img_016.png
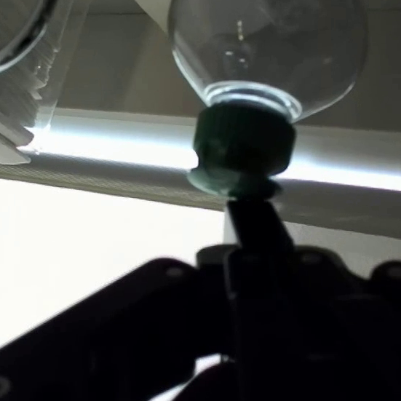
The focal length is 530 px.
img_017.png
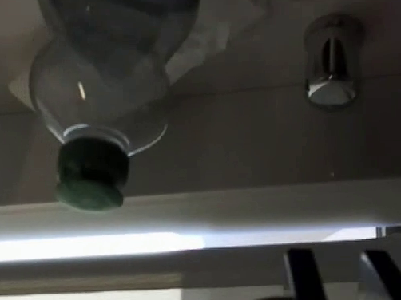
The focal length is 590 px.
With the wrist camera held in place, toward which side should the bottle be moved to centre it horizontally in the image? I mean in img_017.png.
Right.

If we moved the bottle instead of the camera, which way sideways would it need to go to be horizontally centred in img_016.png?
Left.

